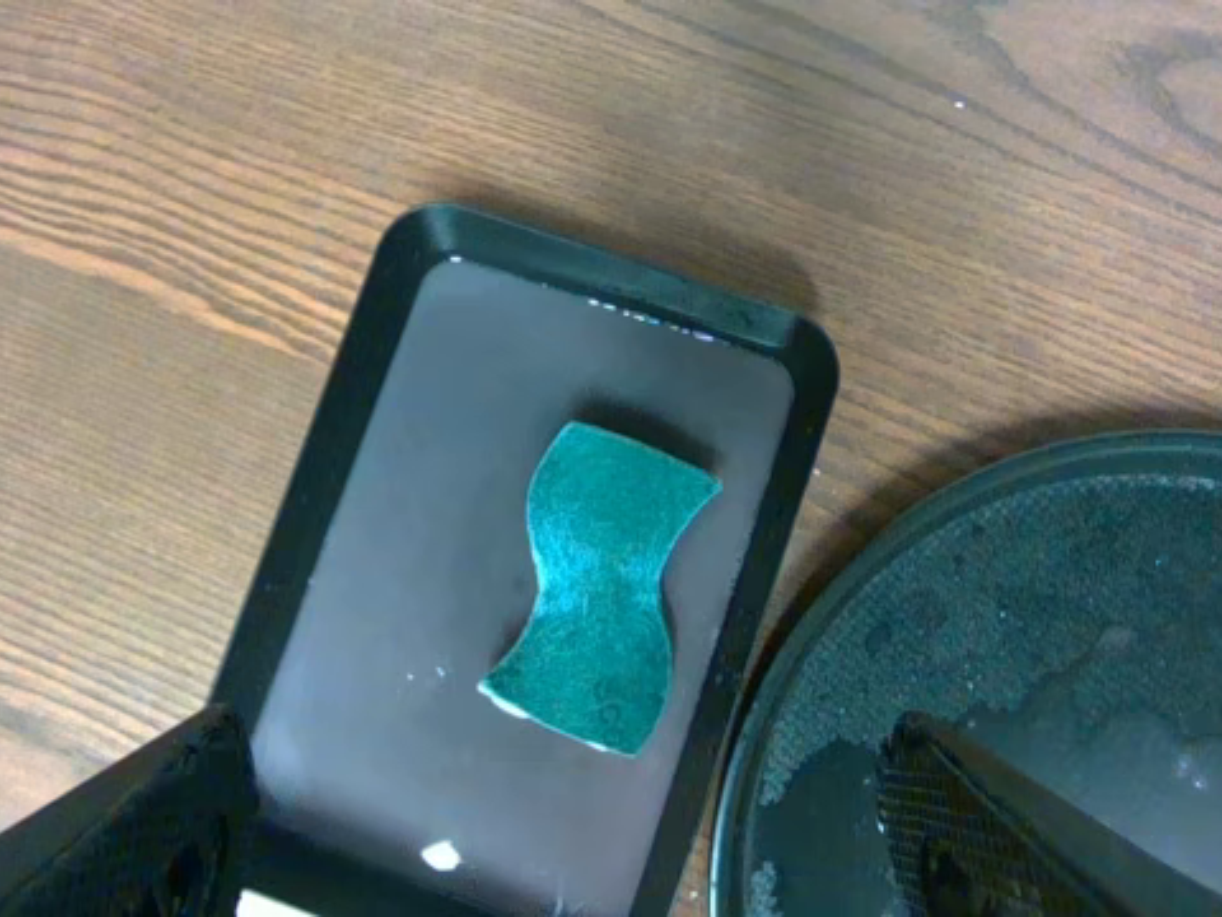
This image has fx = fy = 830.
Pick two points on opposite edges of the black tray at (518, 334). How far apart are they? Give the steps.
Actual size: about 18.8 cm
Edges: (278, 524), (738, 673)
Size in pixels = sqrt((738 - 278)^2 + (673 - 524)^2) = 484 px
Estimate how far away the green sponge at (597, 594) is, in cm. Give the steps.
Actual size: about 11.3 cm
Edges: (563, 731), (635, 442)
Size in pixels = sqrt((635 - 563)^2 + (731 - 442)^2) = 298 px
Distance = focal length * actual size / size in pixels = 830 * 11.3 / 298 = 31.5 cm
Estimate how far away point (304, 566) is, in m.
0.344
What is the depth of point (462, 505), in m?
0.354
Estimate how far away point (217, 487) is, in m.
0.362
